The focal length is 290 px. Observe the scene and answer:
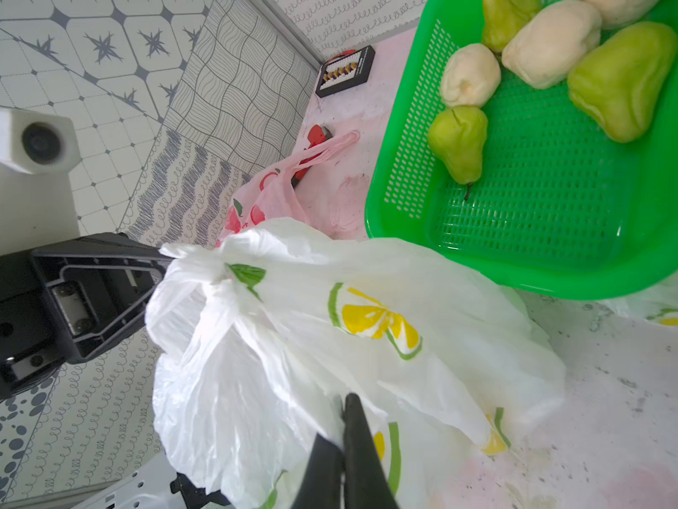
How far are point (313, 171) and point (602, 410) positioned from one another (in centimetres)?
54.0

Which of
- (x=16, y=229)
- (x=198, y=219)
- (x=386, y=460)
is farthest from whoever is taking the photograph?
(x=198, y=219)

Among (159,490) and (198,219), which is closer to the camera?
(159,490)

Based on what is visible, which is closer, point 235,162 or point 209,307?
point 209,307

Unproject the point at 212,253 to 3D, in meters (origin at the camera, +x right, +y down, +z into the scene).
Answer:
(-0.059, -0.001, 0.131)

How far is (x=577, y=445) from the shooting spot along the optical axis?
0.810 feet

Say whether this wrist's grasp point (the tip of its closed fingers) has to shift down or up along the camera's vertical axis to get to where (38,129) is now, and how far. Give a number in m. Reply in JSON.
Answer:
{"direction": "up", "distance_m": 0.115}

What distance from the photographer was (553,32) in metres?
0.279

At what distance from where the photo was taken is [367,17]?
57.8cm

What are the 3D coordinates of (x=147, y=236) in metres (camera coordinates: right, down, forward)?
(-0.378, -0.034, 0.558)

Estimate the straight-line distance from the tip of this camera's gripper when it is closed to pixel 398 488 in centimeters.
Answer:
4.9

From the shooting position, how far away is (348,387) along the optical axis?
4.17 inches

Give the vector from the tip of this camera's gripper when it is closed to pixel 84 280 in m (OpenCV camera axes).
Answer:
(-0.148, -0.035, 0.069)

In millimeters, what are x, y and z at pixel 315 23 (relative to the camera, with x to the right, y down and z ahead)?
(-55, -493, 640)

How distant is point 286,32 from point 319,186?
1.262ft

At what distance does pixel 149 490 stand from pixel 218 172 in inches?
20.48

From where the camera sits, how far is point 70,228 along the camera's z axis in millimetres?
186

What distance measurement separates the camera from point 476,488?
284mm

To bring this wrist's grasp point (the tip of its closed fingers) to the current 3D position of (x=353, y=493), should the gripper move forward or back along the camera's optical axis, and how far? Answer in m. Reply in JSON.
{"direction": "back", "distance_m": 0.036}

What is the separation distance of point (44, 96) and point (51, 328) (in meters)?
0.474

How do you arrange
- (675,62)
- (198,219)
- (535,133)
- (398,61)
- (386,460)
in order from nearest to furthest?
(386,460)
(675,62)
(535,133)
(398,61)
(198,219)

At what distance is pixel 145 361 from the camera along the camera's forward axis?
23.63 inches

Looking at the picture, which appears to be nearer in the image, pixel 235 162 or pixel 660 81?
pixel 660 81

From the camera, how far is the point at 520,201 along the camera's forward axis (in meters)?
0.322

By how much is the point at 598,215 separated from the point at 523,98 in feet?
0.529

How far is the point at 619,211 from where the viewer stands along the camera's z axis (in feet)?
0.867

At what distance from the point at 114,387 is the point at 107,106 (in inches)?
19.48
